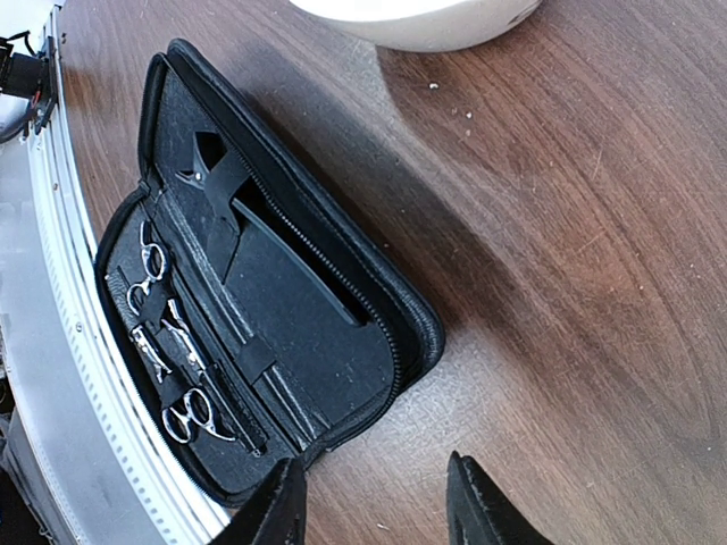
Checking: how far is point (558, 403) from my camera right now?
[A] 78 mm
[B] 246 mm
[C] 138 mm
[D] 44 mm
[C] 138 mm
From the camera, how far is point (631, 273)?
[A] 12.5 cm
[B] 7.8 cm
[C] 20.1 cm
[A] 12.5 cm
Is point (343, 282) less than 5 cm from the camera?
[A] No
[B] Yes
[A] No
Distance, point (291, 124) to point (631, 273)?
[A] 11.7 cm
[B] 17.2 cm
[B] 17.2 cm
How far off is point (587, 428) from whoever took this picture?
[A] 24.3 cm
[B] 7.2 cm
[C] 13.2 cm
[C] 13.2 cm
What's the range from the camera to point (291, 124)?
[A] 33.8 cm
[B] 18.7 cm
[B] 18.7 cm
